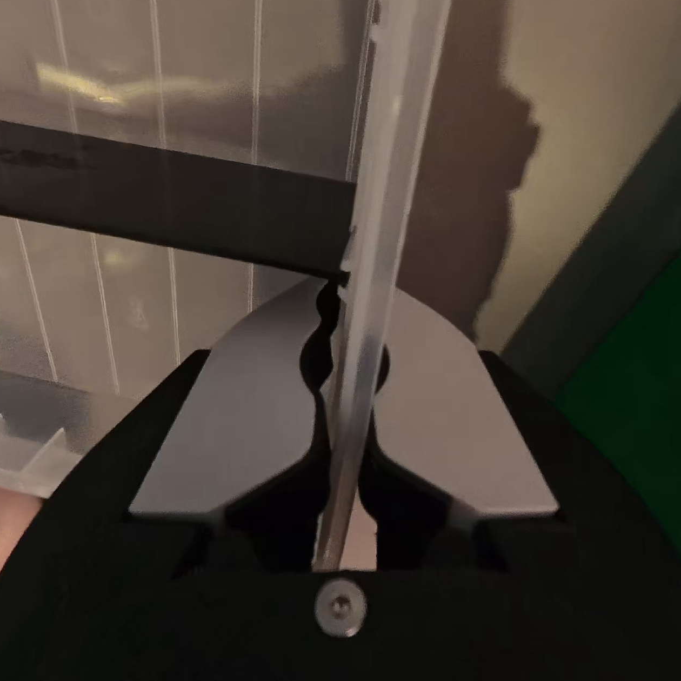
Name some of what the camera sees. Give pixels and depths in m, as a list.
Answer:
- divider [110,189]: 0.118 m

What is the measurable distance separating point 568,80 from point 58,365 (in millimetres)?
259

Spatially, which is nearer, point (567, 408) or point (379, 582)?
point (379, 582)

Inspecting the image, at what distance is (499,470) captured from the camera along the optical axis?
0.072 metres

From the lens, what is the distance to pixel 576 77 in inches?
4.85

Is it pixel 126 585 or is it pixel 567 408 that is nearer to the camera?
pixel 126 585

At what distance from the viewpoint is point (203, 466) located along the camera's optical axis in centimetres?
7.4

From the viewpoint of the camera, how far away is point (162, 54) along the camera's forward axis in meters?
0.143

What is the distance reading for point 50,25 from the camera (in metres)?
0.144

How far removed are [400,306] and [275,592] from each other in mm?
72

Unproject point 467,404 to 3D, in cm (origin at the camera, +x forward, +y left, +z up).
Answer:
(8.4, -2.4, -1.1)

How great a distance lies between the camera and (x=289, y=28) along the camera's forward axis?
0.132 metres

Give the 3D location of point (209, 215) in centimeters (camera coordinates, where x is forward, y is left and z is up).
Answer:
(11.2, 3.4, 3.3)

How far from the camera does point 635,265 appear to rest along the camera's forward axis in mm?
152

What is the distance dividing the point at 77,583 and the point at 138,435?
2.4cm

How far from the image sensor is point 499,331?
7.20 inches
